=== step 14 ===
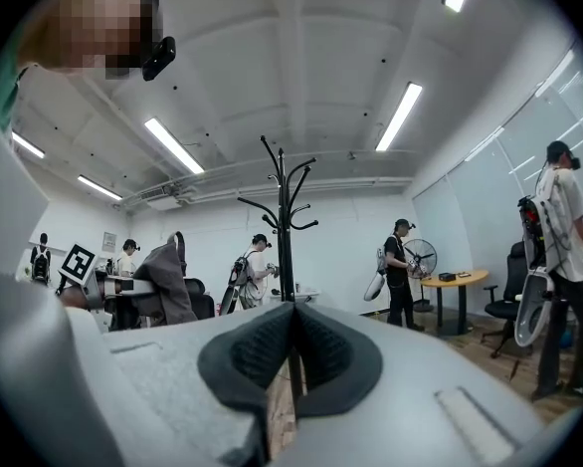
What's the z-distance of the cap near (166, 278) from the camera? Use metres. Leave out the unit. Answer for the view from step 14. 0.21
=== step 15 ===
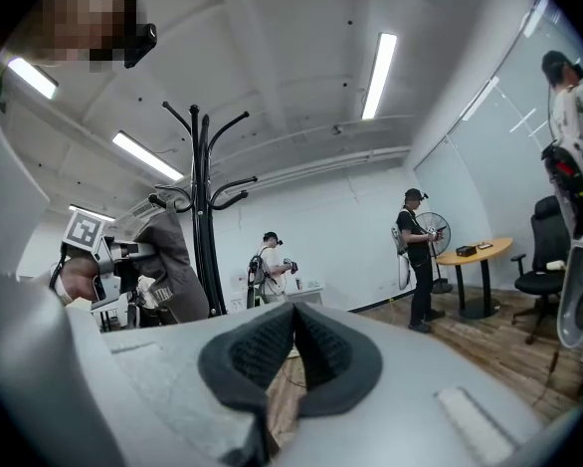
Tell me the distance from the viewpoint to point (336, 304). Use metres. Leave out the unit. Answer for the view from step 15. 2.64
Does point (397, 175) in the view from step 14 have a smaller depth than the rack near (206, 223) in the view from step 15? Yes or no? No
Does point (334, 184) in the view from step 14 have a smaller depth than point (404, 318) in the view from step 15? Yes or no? No
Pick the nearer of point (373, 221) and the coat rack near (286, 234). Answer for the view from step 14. coat rack near (286, 234)
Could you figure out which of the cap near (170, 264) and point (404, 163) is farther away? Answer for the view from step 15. point (404, 163)
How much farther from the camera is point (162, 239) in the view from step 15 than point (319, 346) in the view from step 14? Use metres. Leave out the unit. 0.18
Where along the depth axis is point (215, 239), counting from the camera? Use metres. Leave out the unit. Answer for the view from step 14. 3.41
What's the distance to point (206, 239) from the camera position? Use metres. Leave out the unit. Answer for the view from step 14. 3.42
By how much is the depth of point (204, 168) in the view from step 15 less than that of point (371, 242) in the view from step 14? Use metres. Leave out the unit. 2.72
